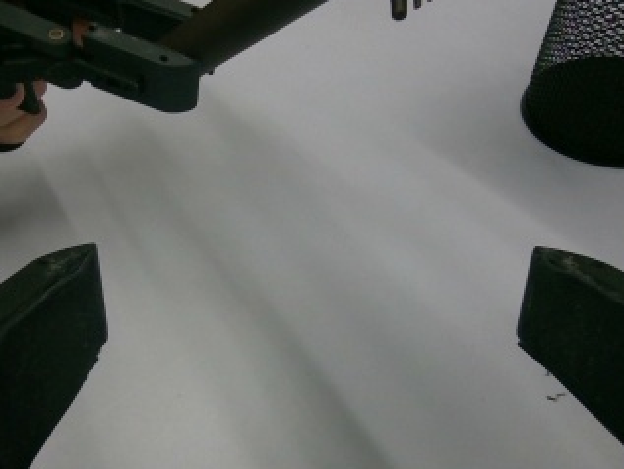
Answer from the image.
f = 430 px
What is the depth value of the spot at x=333, y=60? No need to be exact.
Answer:
0.30 metres.
Let me know the depth of the spot at x=302, y=320. No need to be exact.
Answer:
0.19 metres.
I want the one farther from the camera, the spot at x=327, y=243 or the spot at x=595, y=379.
Answer:
The spot at x=327, y=243.
Let me know the depth of the spot at x=30, y=410. No need to be exact.
Answer:
0.06 metres.
What depth would a depth sensor at the camera report for the spot at x=207, y=302? No need to be exact.
Answer:
0.20 metres.
distance camera the spot at x=617, y=133
No need to be exact.
Answer:
0.21 metres.
Based on this photo, what's the distance between the spot at x=207, y=302 and the spot at x=302, y=320? No need to be exact.
Answer:
0.05 metres.
